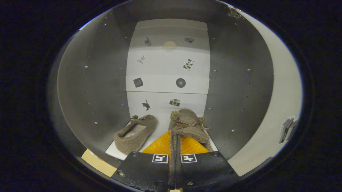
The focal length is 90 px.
[request] what's the real distance the white back panel seen at (165,66) to point (202,104)
Report lengths in mm.
[reply] 231 millimeters
[request] Can you tell how far the white back panel seen at (165,66) is from the camera in mm?
[reply] 309 millimeters
[request] Checking: how far is the white cabinet floor seen at (160,124) from my camera right now in mm?
[reply] 356 millimeters
[request] camera to point (176,92) distance pls
Report lengths in mm.
[reply] 332 millimeters
[request] Determine whether point (202,104) or point (108,94) is closer to the camera.
[reply] point (108,94)
[request] point (226,64) vs point (217,120), which is further away
[reply] point (217,120)
